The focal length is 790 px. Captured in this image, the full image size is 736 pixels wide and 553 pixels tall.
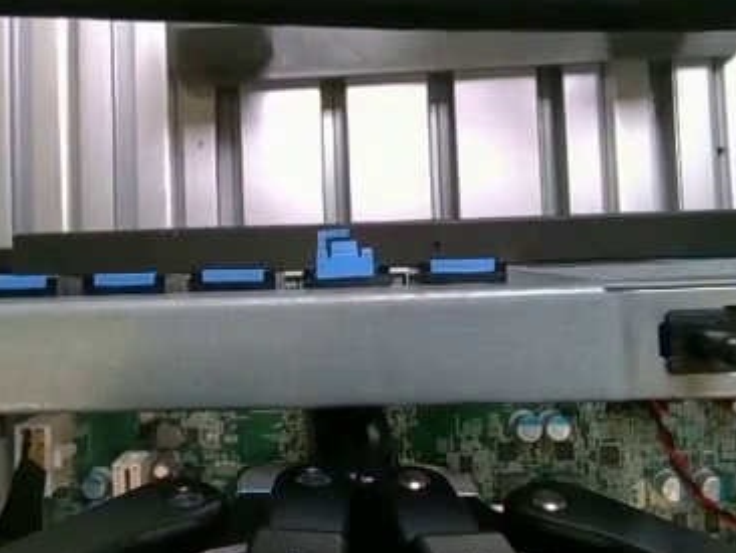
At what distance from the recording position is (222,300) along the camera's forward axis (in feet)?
0.389

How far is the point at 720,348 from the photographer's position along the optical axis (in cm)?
11.5

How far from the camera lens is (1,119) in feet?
0.920

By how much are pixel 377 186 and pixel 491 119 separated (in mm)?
48

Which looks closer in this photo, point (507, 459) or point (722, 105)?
point (507, 459)

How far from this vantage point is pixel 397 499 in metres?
0.114

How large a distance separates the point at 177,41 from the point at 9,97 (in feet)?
0.236

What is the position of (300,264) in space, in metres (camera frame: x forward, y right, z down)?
(0.274, -0.024, -0.004)

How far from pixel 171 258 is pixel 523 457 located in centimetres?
13.7

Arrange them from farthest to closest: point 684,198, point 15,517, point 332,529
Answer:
point 684,198 > point 15,517 > point 332,529

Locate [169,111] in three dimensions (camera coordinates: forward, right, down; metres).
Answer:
(0.284, -0.073, -0.061)

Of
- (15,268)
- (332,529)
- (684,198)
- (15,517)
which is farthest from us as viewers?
(684,198)

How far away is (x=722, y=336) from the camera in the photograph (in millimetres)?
116

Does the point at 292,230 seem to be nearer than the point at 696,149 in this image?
Yes

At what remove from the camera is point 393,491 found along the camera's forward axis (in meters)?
0.118

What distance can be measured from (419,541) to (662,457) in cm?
20.1

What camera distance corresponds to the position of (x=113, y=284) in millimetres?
137

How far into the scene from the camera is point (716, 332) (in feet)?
0.384

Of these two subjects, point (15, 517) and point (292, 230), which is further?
point (292, 230)

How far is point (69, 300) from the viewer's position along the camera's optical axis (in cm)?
11.9

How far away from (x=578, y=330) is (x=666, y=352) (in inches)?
0.52

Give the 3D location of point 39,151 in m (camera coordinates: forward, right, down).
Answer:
(0.281, -0.122, -0.046)

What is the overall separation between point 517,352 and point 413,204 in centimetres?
17.4
